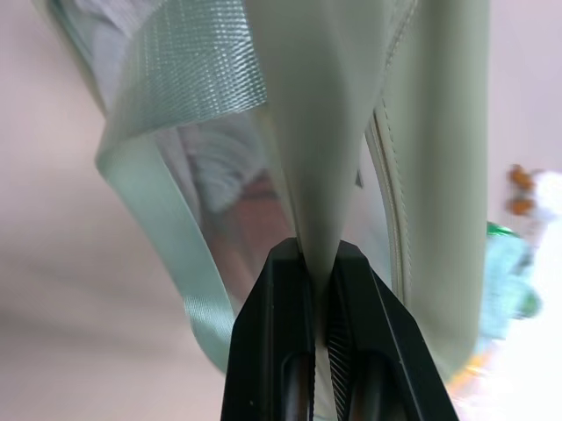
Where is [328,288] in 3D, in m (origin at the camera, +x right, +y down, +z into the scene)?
(0.011, 0.017, 0.075)

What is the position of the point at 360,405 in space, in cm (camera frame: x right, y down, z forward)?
(1.6, 3.6, 6.4)

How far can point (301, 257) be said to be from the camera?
2.94 inches

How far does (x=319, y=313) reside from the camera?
0.248 ft

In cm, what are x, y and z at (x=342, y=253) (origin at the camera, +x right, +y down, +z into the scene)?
(1.4, 0.9, 7.5)

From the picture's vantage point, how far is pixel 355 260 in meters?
0.074

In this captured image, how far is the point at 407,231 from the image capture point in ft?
0.348

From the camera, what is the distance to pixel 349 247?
76 millimetres

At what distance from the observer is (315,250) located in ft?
0.243

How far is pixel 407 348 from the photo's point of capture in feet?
0.203

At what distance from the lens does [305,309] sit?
6.6 cm

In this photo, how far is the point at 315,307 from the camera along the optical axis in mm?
76
